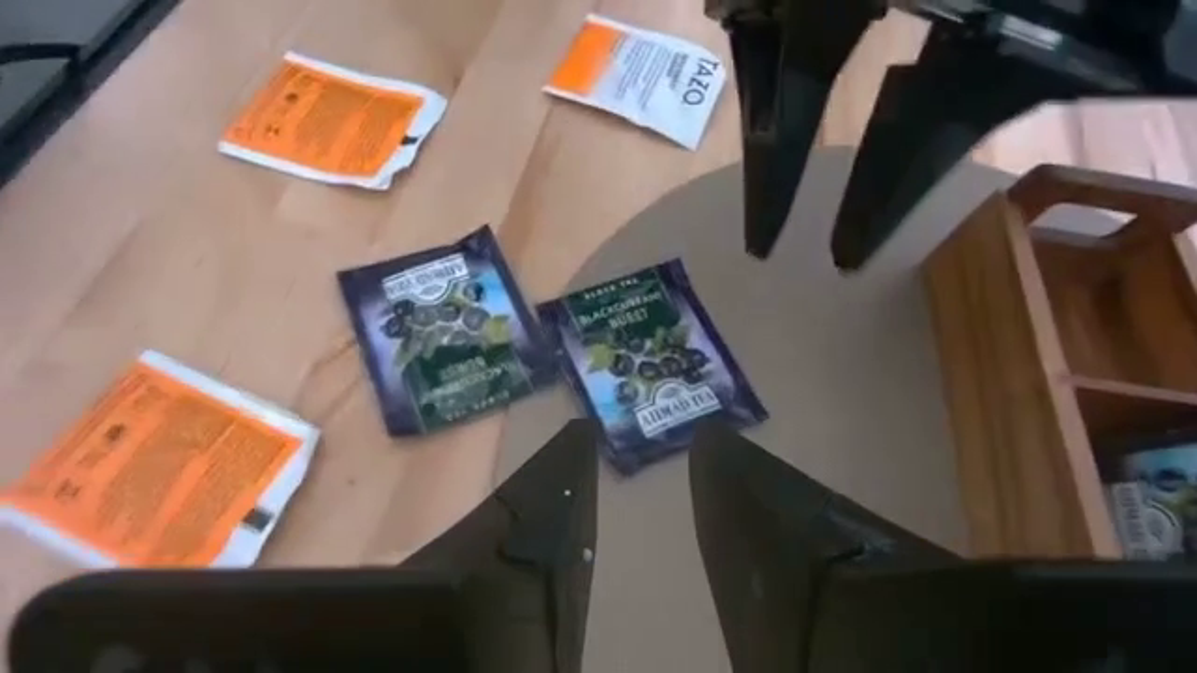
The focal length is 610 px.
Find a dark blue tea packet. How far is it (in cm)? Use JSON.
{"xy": [649, 367], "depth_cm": 23.4}
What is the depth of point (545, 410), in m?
0.225
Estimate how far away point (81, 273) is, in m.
0.230
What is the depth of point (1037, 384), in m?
0.205
